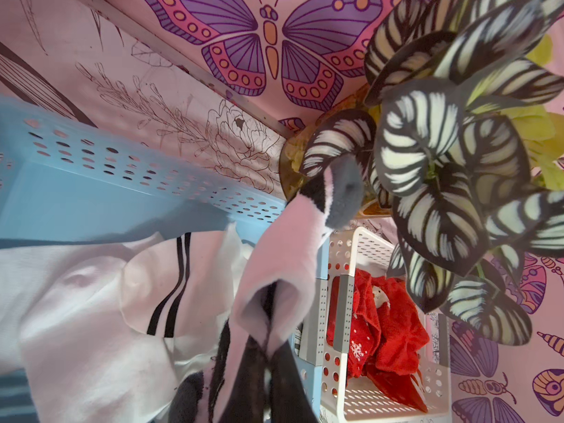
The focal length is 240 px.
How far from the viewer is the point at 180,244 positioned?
0.672 ft

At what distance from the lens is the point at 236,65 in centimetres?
30.4

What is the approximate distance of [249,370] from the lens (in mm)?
70

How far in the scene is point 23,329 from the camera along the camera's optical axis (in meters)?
0.158

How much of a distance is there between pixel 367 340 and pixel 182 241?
29.2 centimetres

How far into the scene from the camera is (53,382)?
0.148 m

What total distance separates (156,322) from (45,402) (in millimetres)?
71

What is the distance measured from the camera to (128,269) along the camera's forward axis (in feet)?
0.636

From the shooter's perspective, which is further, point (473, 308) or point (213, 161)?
point (213, 161)

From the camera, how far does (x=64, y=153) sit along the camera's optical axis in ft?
0.563

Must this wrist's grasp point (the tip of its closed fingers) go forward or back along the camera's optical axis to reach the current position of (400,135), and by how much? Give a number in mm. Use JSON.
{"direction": "forward", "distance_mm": 21}

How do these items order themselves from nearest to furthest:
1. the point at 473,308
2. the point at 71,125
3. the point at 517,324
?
the point at 71,125 < the point at 517,324 < the point at 473,308

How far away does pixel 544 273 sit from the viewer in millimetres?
581

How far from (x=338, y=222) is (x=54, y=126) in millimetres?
180

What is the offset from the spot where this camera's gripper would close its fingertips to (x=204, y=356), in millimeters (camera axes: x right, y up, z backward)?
(-56, -58, -89)

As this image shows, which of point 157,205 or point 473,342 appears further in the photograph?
point 473,342

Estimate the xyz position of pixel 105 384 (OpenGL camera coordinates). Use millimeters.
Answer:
(-122, -112, -159)

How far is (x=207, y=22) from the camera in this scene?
25.9cm

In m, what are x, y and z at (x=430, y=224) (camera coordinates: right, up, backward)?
(0.088, -0.007, -0.147)

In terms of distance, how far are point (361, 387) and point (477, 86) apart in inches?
15.46

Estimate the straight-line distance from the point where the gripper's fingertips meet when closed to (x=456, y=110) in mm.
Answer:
137

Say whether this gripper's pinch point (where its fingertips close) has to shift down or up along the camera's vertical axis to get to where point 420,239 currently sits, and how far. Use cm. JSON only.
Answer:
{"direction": "up", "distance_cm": 3.3}

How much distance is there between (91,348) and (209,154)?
20.6 cm

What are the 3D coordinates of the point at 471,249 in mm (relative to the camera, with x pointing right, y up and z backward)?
(100, -18, -132)

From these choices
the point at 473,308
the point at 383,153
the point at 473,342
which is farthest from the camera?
the point at 473,342

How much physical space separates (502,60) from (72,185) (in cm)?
29.9
